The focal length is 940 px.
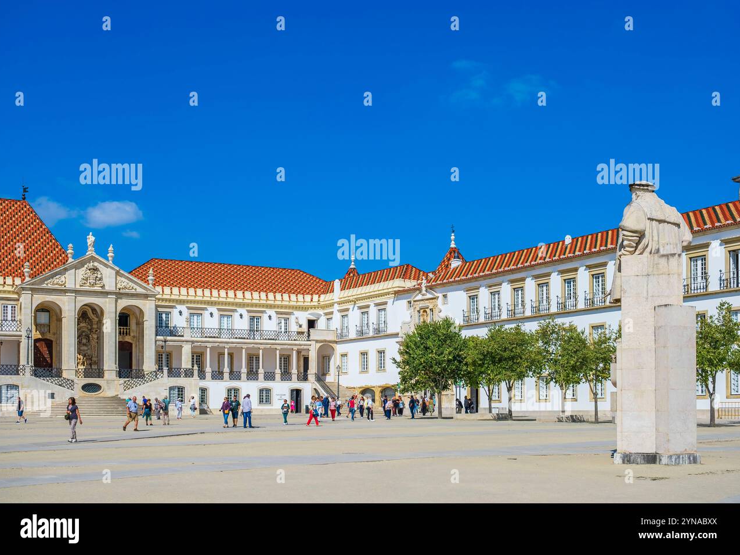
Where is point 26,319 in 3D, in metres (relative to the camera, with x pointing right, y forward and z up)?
(-22.80, 62.53, -2.80)

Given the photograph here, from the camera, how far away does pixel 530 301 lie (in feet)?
190

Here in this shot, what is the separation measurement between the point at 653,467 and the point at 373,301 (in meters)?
55.9

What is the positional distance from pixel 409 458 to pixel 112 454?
7026mm

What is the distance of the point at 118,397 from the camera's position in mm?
61725

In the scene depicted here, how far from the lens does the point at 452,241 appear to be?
258 ft

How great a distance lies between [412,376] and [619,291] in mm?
37025

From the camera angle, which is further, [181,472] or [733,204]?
[733,204]

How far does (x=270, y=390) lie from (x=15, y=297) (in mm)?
19335

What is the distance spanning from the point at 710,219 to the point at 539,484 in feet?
121

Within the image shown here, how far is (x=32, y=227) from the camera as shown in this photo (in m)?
71.4

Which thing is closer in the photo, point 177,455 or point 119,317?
point 177,455

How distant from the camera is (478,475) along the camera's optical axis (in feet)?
48.8

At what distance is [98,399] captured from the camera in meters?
60.1

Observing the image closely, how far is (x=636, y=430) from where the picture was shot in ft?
53.4

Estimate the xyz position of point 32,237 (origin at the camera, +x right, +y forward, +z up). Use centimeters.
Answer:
(-2548, 7096, 304)

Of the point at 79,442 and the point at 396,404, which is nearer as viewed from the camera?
the point at 79,442

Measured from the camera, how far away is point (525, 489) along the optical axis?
12.7 meters

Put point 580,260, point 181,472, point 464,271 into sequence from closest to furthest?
point 181,472 → point 580,260 → point 464,271

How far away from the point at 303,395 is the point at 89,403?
17.2 metres

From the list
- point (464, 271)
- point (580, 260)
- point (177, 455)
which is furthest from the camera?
point (464, 271)

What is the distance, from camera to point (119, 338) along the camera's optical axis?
70096mm

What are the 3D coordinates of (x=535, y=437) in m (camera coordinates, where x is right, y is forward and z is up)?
(4.89, 27.76, -4.71)
